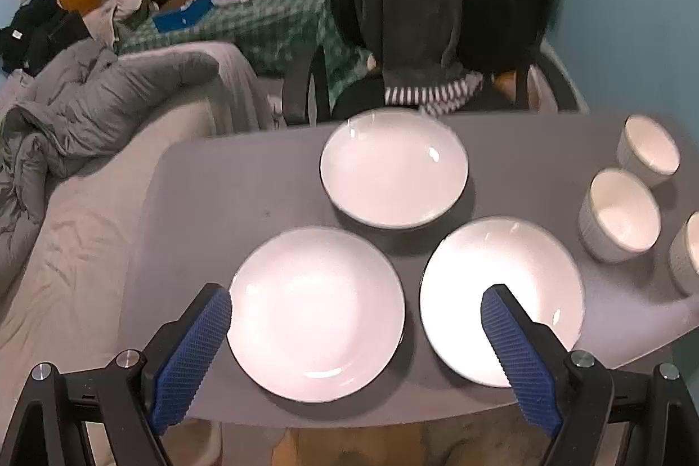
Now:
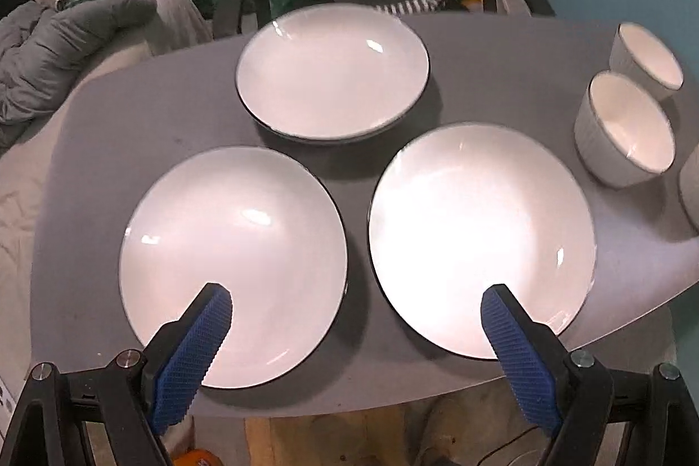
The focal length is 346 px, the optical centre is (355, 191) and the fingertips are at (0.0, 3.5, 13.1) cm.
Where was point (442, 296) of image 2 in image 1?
[469, 343]
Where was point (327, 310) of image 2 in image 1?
[385, 352]
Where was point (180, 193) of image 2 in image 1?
[276, 259]
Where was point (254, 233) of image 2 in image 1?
[333, 293]
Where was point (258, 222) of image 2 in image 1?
[336, 285]
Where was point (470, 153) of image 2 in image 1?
[494, 242]
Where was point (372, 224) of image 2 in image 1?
[422, 291]
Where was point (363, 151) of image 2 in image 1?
[416, 235]
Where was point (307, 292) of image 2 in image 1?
[373, 337]
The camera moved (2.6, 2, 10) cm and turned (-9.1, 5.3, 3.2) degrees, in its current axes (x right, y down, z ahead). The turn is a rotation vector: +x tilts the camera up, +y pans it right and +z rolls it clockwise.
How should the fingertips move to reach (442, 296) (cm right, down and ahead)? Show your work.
In image 1: (469, 343)
Lens distortion: too large to triangulate
Depth: about 22.0 cm
Right of the camera: about 5.9 cm
Down from the camera: about 7.0 cm
Offset = (right, down, depth) - fingertips = (5.9, 7.0, 22.0) - (0.0, 3.5, 13.1) = (5.9, 3.5, 8.9) cm
Is that point where the fingertips would close? no
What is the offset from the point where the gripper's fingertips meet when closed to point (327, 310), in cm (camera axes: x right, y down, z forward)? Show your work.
In image 1: (385, 352)
Lens distortion: too large to triangulate
Depth: about 20.4 cm
Right of the camera: about -1.7 cm
Down from the camera: about 7.3 cm
Offset = (right, down, depth) - fingertips = (-1.7, 7.3, 20.4) - (0.0, 3.5, 13.1) = (-1.7, 3.8, 7.3) cm
Is that point where the fingertips would close? no
